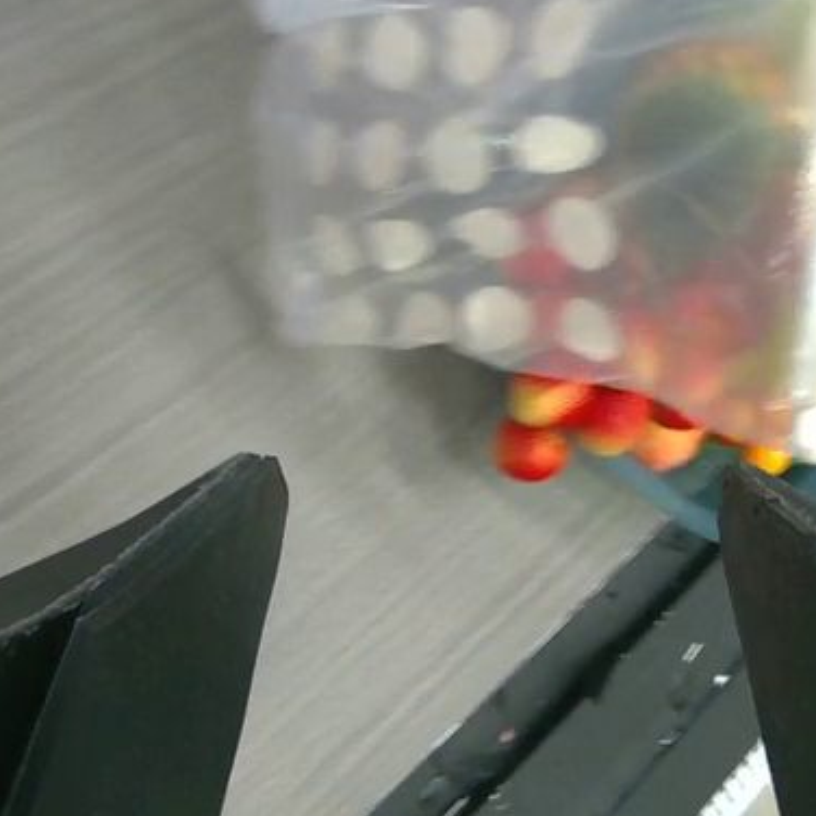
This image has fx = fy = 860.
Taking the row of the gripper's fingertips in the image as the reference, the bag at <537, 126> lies above it.
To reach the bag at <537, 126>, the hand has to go right.
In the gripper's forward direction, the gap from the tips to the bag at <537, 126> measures 6.6 inches.
